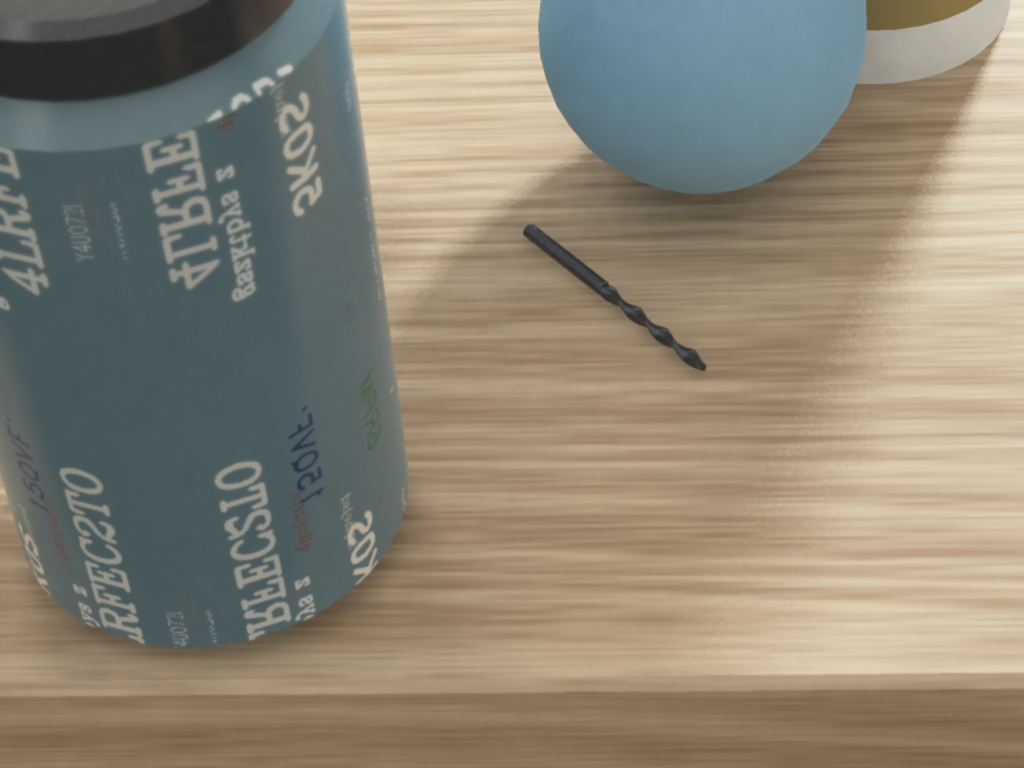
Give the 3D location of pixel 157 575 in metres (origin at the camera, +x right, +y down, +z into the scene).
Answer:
(-0.061, 0.033, 0.443)

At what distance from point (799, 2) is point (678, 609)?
121 mm

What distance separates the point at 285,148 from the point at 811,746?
155mm

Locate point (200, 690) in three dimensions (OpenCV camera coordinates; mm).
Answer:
(-56, 55, 460)

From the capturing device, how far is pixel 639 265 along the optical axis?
526 mm

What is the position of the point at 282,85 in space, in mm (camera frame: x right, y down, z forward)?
(-34, -44, 381)

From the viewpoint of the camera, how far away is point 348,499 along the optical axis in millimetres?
449

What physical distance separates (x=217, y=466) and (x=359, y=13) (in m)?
0.191

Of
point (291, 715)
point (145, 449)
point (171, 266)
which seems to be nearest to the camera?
point (171, 266)

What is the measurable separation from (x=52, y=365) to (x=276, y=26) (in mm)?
68

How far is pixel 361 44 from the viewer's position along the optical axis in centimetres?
58.0

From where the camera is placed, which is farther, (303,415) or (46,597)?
(46,597)

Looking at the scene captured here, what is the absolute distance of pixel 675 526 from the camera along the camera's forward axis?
0.478 metres

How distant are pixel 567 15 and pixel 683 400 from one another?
0.260 ft

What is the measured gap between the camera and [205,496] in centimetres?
42.9

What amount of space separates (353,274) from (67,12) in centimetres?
7.8

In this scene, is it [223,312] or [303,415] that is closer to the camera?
[223,312]

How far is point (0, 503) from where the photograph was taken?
19.35 inches

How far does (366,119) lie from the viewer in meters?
0.562

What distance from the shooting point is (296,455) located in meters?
0.431

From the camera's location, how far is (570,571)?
47.2 cm

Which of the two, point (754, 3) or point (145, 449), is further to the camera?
point (754, 3)

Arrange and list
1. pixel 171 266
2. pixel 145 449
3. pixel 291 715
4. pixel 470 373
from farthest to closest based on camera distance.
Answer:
pixel 470 373 → pixel 291 715 → pixel 145 449 → pixel 171 266
